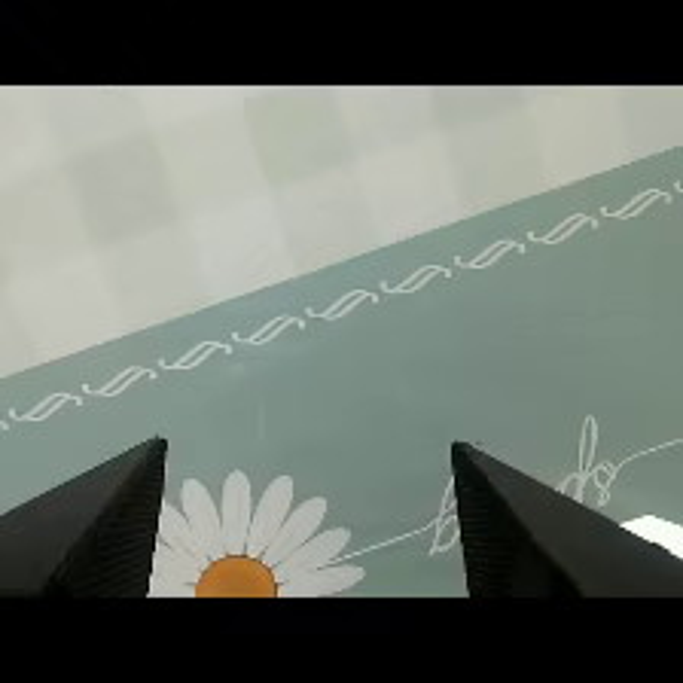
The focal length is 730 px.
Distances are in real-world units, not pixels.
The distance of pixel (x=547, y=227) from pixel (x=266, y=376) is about 14.5 cm.
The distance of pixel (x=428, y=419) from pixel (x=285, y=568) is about 9.9 cm.
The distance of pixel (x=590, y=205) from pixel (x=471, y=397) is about 10.3 cm.
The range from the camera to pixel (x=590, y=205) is 33.3 cm.
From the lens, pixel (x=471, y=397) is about 34.3 cm away.
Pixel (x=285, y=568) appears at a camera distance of 35.0 cm.
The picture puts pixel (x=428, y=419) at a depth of 34.3 cm.
